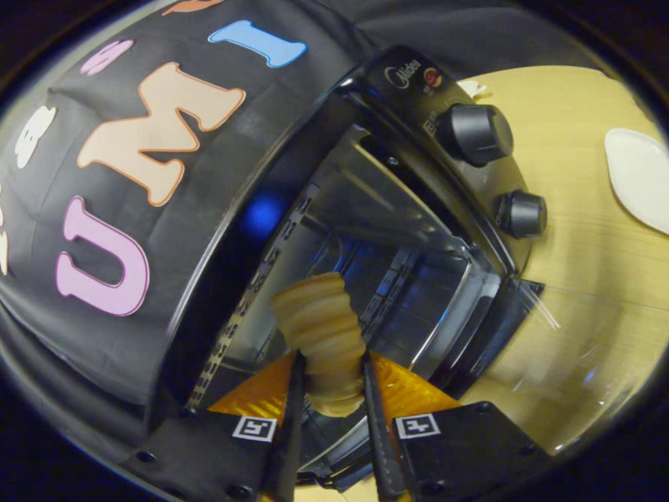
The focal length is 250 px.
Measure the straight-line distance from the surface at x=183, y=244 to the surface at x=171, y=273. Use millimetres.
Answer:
91 mm
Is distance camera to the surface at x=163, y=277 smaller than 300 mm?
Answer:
No
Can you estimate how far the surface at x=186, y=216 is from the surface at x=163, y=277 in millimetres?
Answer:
183 mm
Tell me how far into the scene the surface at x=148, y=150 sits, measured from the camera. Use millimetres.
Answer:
393 mm
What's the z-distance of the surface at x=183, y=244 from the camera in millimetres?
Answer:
505 mm
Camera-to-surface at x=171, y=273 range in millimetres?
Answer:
507 mm
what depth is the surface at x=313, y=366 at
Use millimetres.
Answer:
113 mm
